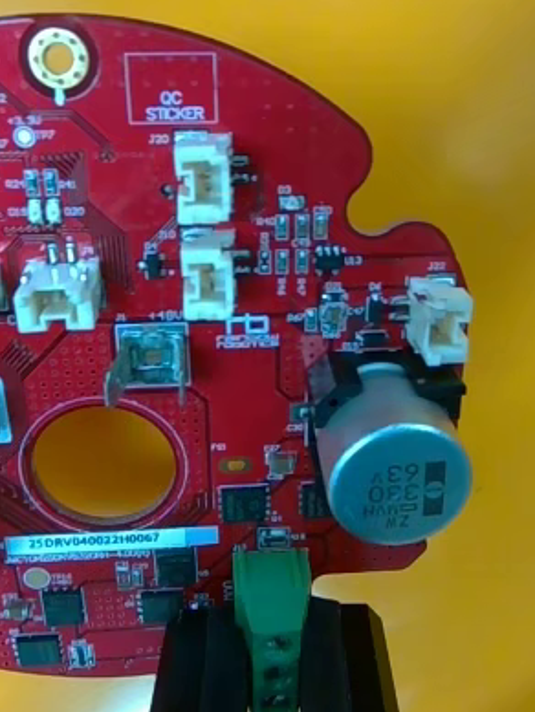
Q1. Looking at this photo, what's the depth of the red circuit board at (136, 328)?
A1. 9.0 cm

Q2. Kindly provide the distance between the red circuit board at (136, 328) and the point at (312, 268).
A2. 2.3 cm

Q3. The point at (54, 621) vs the point at (136, 108), which is nearer the lens?
A3. the point at (136, 108)

Q4. Report the depth value at the point at (39, 118).
A4. 7.8 cm

Q5. Distance of the point at (125, 685) from the lens?
A5. 13.7 cm

Q6. Determine whether the point at (312, 268) is positioned at a distance of less than 20 cm from the camera. (Y/N)
A6. Y

Q7. Along the optical axis, what's the offset from the point at (220, 465) to the point at (451, 705)?
A7. 4.7 cm

Q8. Q: distance between the point at (136, 108) and the point at (220, 465)?
A8. 4.8 cm

